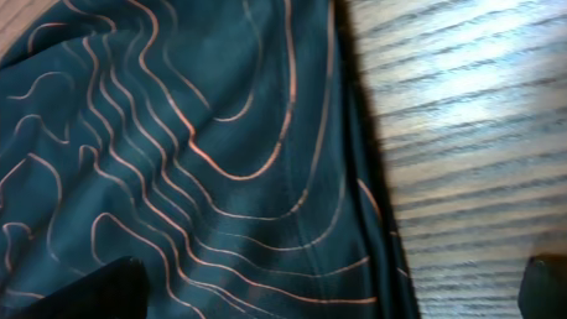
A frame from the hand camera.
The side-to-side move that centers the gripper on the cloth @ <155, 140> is 0.065 m to the left.
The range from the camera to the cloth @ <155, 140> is 0.145 m.
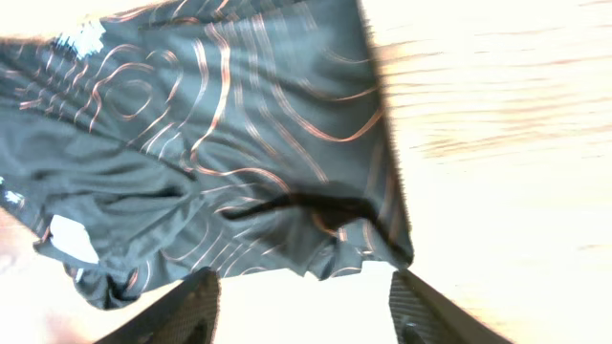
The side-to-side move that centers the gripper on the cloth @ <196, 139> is 0.077 m to the left.
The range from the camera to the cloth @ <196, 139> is 0.222 m.
